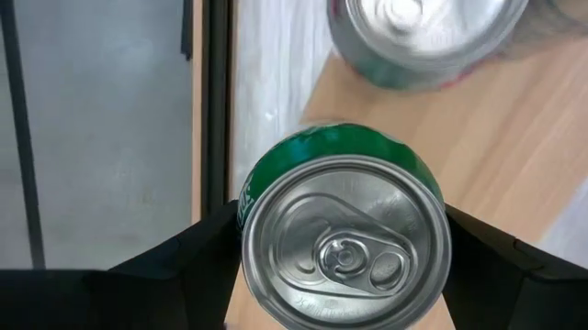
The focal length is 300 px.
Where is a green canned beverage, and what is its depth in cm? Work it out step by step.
Location: (344, 225)
Edges: (241, 226), (447, 226)
Apparent span = 447 - 241 = 206 px
Actual span: about 5.4 cm
Depth = focal length * actual span / apparent span = 300 * 5.4 / 206 = 7.9 cm
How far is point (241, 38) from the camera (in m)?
0.26
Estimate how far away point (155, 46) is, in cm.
114.0
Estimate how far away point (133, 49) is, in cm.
115.4
